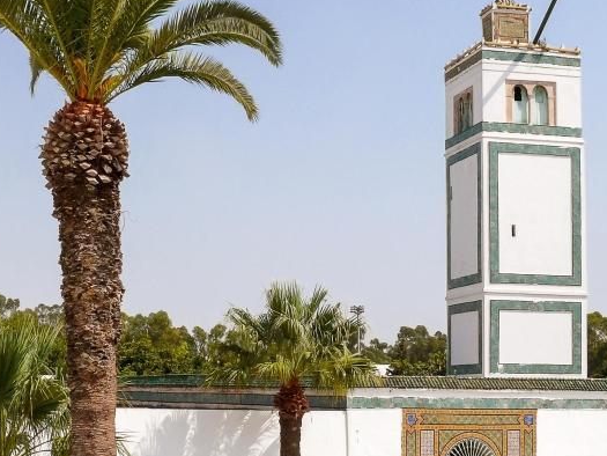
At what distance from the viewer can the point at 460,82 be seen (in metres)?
30.3

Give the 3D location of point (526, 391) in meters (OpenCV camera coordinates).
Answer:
(4.94, 3.62, 25.90)

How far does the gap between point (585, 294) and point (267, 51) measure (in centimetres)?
1677

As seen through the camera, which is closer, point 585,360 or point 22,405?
point 22,405

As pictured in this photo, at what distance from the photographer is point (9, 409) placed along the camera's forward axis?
1412cm

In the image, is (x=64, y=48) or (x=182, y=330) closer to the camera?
(x=64, y=48)

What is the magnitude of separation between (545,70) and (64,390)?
1831 centimetres

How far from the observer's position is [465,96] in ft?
98.6

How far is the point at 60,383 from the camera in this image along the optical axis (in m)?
14.9

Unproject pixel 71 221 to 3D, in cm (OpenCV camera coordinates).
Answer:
(-268, -7, 1367)

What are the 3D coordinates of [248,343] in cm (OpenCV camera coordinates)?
(-107, 223, 2278)

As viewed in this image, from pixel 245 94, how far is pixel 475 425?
12804 mm

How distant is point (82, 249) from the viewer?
1362 cm

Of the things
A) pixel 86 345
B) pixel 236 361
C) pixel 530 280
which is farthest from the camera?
pixel 530 280

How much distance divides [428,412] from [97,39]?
13766 millimetres

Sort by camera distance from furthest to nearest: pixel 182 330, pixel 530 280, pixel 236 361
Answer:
pixel 182 330 → pixel 530 280 → pixel 236 361

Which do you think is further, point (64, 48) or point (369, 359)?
point (369, 359)

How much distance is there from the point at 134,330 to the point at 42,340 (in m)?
59.6

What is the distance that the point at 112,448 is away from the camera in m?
13.8

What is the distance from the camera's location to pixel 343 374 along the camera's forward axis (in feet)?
76.4

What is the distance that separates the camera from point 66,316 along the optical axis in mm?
13798

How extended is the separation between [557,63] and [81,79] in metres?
18.4

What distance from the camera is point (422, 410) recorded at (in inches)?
982
